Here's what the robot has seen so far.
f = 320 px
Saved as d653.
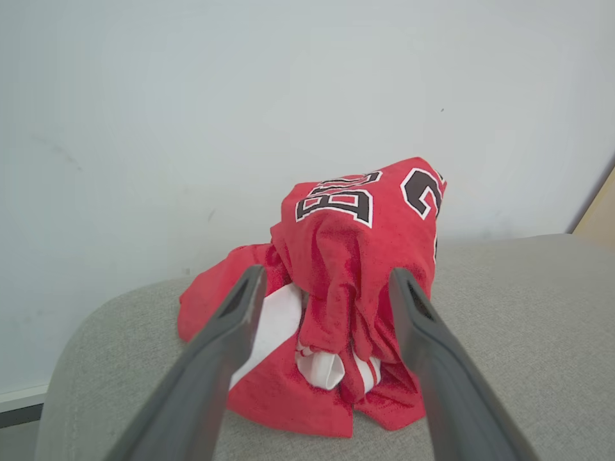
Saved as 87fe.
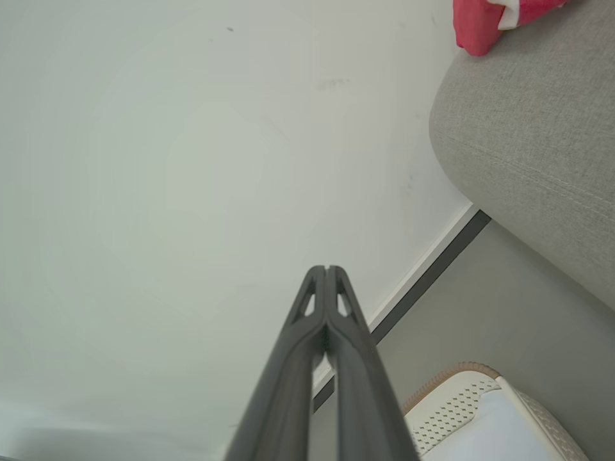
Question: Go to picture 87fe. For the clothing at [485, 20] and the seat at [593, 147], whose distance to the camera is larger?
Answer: the clothing

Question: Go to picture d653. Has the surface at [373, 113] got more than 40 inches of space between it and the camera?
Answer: no

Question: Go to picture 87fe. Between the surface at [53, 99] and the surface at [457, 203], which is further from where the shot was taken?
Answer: the surface at [457, 203]

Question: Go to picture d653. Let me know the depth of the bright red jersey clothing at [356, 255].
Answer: 5.3 inches

